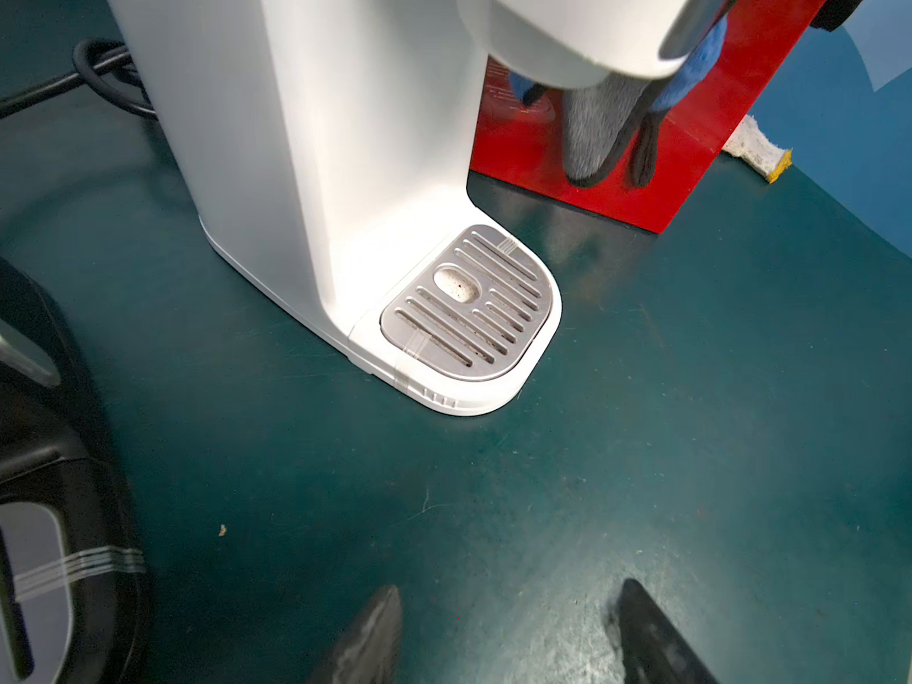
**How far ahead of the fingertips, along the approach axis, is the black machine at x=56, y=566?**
approximately 1.7 cm

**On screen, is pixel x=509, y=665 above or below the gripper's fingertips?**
below

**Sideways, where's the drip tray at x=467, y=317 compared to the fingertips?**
left: 2.2 cm

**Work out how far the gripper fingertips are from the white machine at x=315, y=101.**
approximately 13.1 cm

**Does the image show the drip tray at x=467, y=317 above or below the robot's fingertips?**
above

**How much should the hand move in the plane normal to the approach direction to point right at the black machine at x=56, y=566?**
left: 14.4 cm and down: 2.3 cm

